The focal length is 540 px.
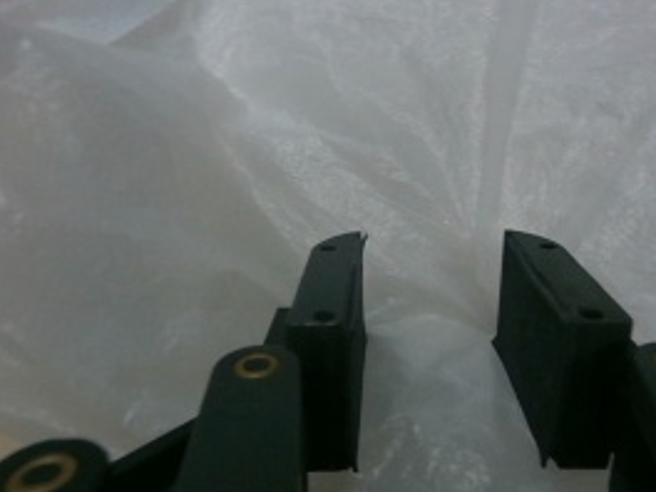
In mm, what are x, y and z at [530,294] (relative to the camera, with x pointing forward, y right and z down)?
(86, 34, 8)

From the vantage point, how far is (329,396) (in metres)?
0.079

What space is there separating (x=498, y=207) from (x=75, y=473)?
12.0cm

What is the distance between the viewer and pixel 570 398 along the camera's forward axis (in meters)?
0.074

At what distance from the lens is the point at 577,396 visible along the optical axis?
0.074m

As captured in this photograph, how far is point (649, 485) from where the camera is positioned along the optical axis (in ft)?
0.198

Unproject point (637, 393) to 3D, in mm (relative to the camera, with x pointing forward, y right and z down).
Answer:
(64, 39, 19)

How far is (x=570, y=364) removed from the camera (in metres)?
0.073

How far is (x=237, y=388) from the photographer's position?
6.9 cm

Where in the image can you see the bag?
(175,132)

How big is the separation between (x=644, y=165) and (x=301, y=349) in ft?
0.397

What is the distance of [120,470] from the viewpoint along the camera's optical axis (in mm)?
66

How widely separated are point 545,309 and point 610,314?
10 mm

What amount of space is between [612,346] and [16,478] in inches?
2.89

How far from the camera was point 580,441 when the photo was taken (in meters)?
0.076
